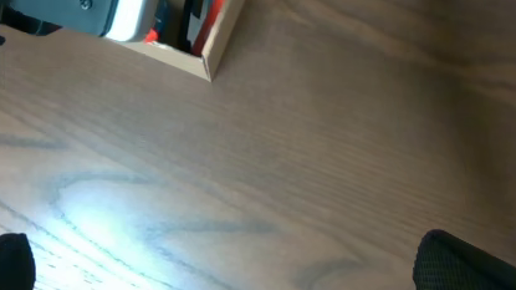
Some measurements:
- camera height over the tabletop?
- 0.36 m
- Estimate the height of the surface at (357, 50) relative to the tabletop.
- 0.00 m
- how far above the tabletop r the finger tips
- 0.26 m
